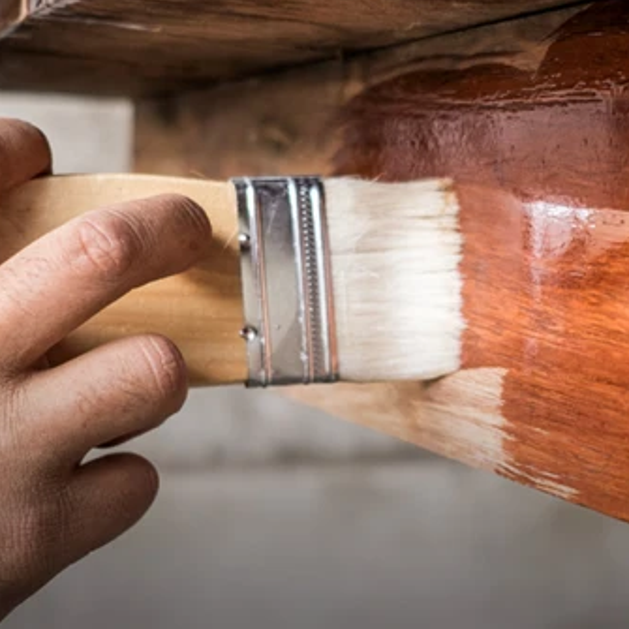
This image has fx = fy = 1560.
Relative to the camera, the metal ferrule sits at a depth of 471 millimetres.
The camera's distance to the white bristle comes out to 480 millimetres.
The white bristle seen at (395, 278) lies at a distance from the paintbrush seen at (275, 276) of about 37 millimetres.
Straight-line distance, the metal ferrule seen at (286, 282) to the spot at pixel (582, 462): 107 millimetres.
